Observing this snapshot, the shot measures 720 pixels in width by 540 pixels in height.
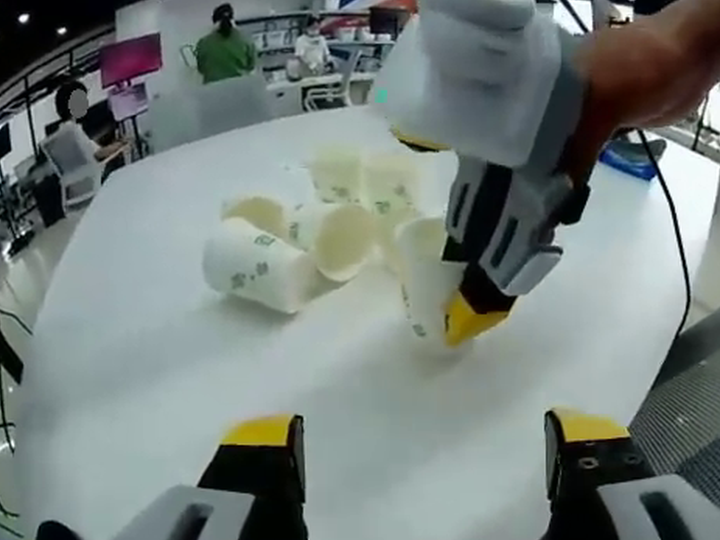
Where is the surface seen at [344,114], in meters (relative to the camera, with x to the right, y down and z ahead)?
(-0.066, -0.498, 0.983)

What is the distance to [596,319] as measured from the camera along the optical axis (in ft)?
0.79

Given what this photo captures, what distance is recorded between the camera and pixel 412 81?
0.324 feet

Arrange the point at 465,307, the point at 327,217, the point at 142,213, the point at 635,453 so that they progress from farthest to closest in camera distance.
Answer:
the point at 142,213
the point at 327,217
the point at 465,307
the point at 635,453

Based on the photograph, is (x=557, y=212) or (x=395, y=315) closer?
(x=557, y=212)

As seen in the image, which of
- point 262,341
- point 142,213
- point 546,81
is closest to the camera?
point 546,81

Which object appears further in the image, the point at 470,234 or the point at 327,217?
the point at 327,217

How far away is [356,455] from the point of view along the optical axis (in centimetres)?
18.0

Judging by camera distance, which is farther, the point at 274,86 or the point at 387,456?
the point at 274,86

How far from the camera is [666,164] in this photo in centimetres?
64.1

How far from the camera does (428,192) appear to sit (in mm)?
462

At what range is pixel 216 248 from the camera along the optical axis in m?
0.26

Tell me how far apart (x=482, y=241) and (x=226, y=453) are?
0.16 metres

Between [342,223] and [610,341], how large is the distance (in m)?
0.26

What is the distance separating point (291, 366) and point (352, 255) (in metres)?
0.13

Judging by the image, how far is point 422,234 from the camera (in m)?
0.21

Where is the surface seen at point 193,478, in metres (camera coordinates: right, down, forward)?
(-0.117, 0.134, 0.165)

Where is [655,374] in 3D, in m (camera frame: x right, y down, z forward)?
(0.238, 0.091, 0.179)

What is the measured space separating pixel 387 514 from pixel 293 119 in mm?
1083

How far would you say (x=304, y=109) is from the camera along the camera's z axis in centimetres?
266.1

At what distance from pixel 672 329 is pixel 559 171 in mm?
266

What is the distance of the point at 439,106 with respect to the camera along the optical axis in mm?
97
